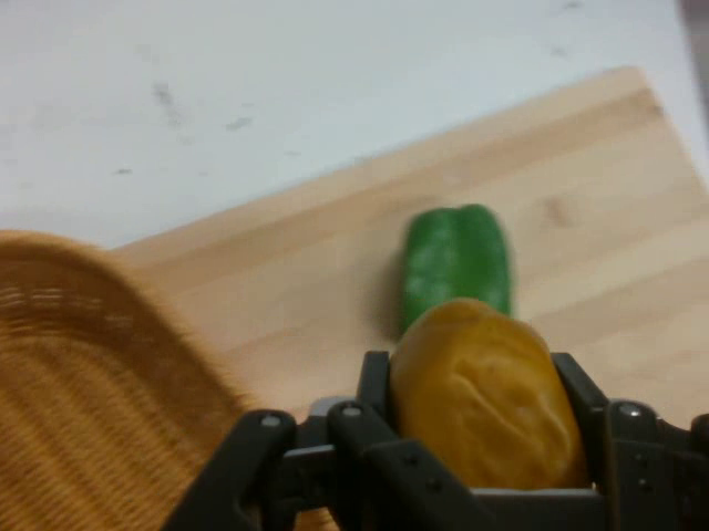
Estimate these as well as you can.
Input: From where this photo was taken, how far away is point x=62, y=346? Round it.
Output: 42 cm
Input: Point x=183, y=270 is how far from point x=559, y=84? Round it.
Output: 29 cm
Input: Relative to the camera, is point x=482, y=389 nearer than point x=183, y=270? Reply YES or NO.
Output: YES
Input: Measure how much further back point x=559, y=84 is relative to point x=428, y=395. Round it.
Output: 34 cm
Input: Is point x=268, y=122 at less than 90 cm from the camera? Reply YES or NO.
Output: YES
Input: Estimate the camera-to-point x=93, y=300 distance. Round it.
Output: 39 cm
